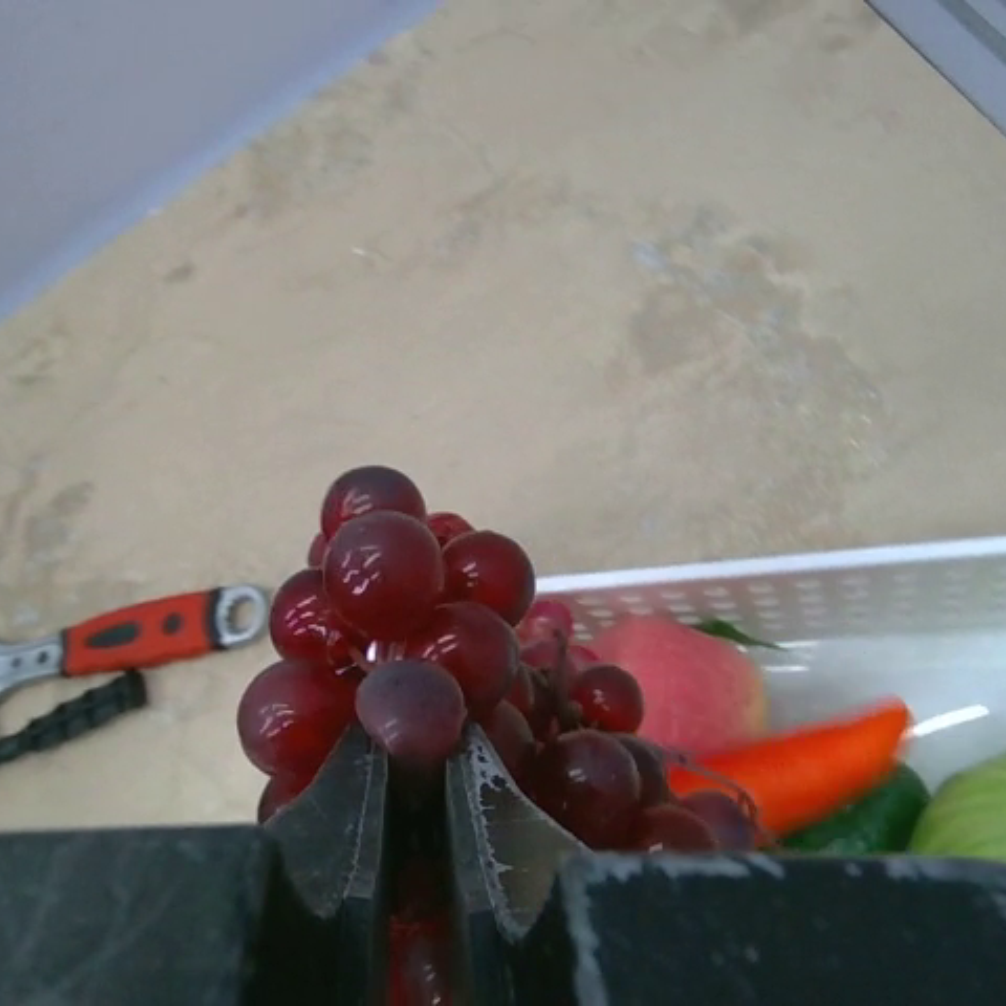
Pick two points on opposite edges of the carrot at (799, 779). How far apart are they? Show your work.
Real size ≈ 3.0 cm
Edge pixels: (785, 733), (813, 823)
Size in the image = √((813 - 785)² + (823 - 733)²) = 94 px
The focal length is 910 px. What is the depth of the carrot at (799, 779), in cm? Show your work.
Depth = focal length × real size / size in the image = 910 × 3.0 / 94 = 29.0 cm
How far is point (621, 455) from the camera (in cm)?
42.0
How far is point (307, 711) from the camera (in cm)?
14.2
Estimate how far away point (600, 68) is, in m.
0.50
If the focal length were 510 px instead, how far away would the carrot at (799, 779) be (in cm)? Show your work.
Depth = focal length × real size / size in the image = 510 × 3.0 / 94 = 16.3 cm
